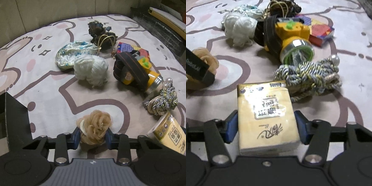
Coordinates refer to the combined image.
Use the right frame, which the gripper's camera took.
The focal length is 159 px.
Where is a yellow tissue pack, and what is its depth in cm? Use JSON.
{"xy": [267, 116], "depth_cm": 12.3}
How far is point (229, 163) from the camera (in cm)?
5.4
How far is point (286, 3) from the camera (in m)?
0.315
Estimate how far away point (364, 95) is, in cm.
19.9
